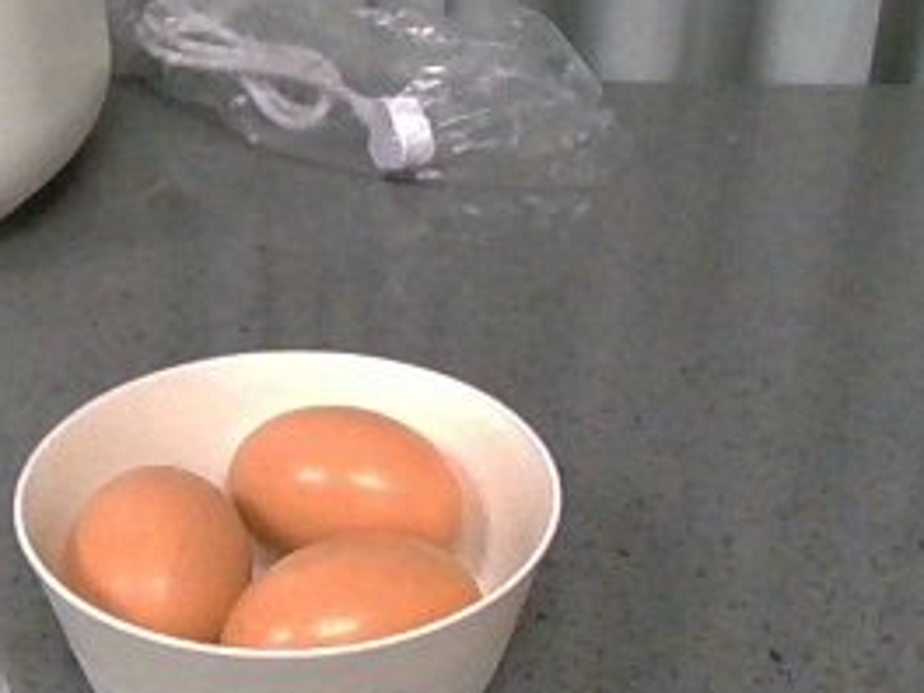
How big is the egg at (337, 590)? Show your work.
True size ≈ 4.8 cm
Endpoints: (234, 608), (462, 570)
Size in the image = √((462 − 234)² + (608 − 570)²) = 231 px
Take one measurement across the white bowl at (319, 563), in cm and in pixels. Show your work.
True size ≈ 10.9 cm
Endpoints: (33, 563), (537, 563)
Size in the image = 537 − 33 = 504 px
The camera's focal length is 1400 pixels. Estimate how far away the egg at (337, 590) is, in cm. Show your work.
Depth = focal length × true size / size in the image = 1400 × 4.8 / 231 = 29.1 cm
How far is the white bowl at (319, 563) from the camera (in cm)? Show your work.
Depth = focal length × true size / size in the image = 1400 × 10.9 / 504 = 30.3 cm
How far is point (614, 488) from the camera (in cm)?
38.8
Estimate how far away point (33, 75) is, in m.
0.506
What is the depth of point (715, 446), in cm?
40.8
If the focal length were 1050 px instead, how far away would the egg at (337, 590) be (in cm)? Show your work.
Depth = focal length × true size / size in the image = 1050 × 4.8 / 231 = 21.8 cm
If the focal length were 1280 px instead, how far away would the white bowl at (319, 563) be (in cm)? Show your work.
Depth = focal length × true size / size in the image = 1280 × 10.9 / 504 = 27.7 cm
